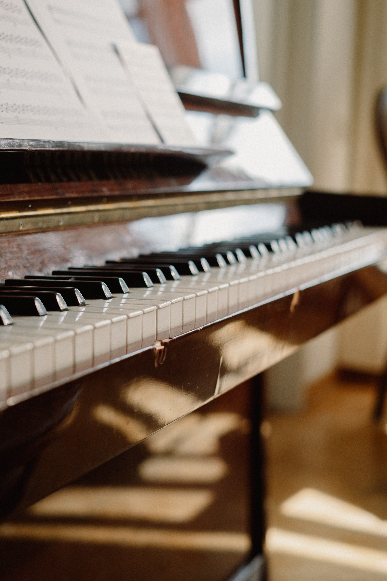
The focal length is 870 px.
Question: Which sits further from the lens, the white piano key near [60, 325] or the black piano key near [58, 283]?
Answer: black piano key

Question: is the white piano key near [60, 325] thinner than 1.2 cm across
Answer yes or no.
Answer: No

